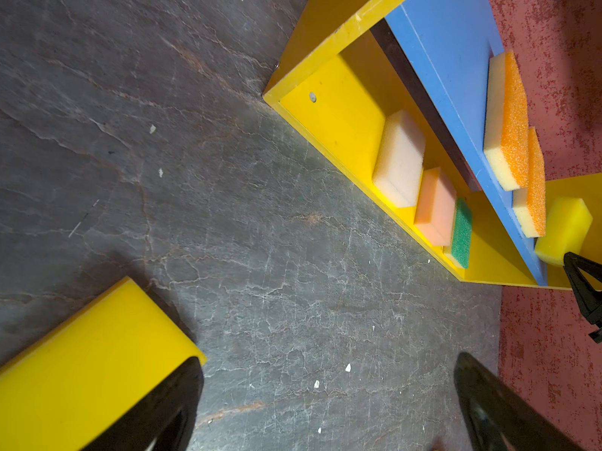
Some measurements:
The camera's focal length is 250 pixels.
**The green sponge within 1000 mm of the fingers' ends? Write 1 for yes and 0 for no.**
1

